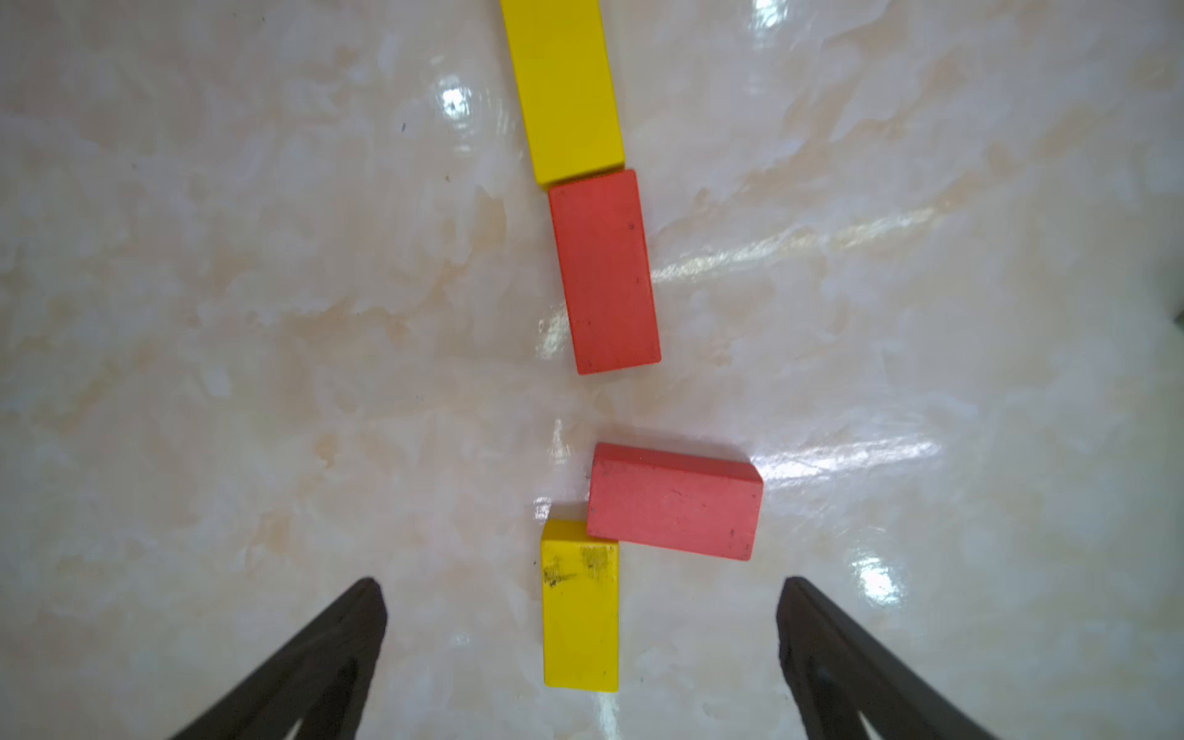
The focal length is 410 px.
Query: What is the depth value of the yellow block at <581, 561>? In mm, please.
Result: roughly 158 mm
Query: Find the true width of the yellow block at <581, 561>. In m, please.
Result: roughly 0.030 m
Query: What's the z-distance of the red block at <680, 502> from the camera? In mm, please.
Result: roughly 151 mm
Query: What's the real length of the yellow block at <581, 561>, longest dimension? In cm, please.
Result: roughly 6.8 cm
